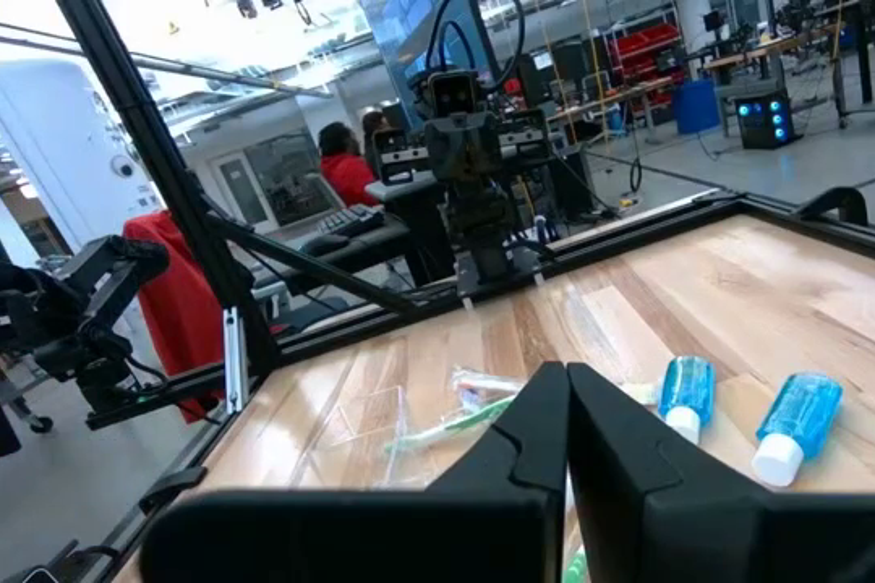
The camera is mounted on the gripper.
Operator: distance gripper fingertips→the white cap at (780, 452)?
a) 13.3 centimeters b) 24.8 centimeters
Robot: b)
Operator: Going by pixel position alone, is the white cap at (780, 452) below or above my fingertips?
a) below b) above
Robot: a)
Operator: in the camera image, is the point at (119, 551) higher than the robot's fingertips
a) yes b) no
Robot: b)
